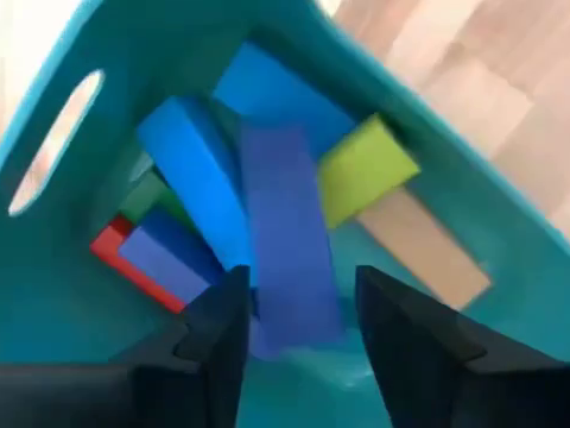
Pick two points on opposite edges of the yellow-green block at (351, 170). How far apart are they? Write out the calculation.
Physical span ≈ 2.4 cm
Edge pixels: (334, 148), (375, 200)
Span in pixels = √((375 - 334)² + (200 - 148)²) = 66 px
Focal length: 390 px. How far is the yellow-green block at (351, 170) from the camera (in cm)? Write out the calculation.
Distance = focal length · physical span / span in pixels = 390 · 2.4 / 66 = 14.2 cm
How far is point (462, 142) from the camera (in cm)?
11.7
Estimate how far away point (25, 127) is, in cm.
8.4
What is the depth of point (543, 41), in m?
0.155
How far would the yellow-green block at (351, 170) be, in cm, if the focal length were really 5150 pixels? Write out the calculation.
Distance = focal length · physical span / span in pixels = 5150 · 2.4 / 66 = 187.3 cm
